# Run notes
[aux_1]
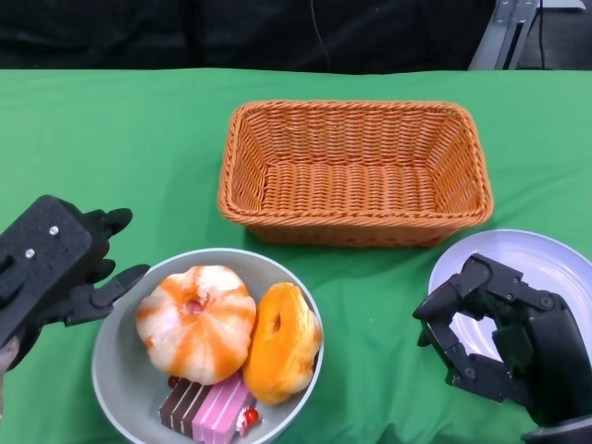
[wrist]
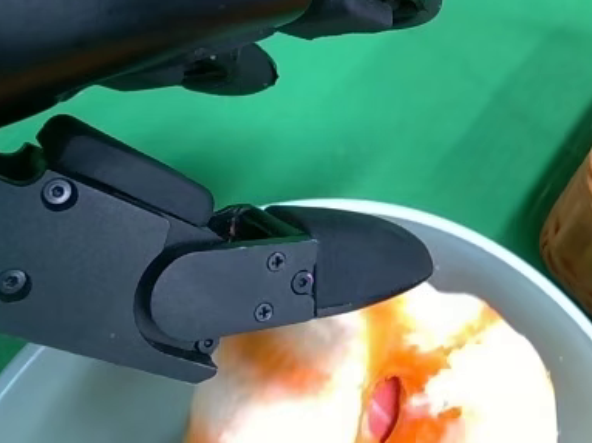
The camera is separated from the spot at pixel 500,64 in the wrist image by 32.6 cm.
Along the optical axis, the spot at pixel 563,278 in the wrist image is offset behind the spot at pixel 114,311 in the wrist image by 18.2 cm.
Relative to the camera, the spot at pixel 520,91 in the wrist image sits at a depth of 32.5 cm.
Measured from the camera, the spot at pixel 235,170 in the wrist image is 26.3 cm away.
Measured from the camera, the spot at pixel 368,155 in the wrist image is 28.5 cm away.
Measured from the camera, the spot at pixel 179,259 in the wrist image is 10.8 cm away.
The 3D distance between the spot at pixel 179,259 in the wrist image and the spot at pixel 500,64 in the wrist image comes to 27.3 cm.
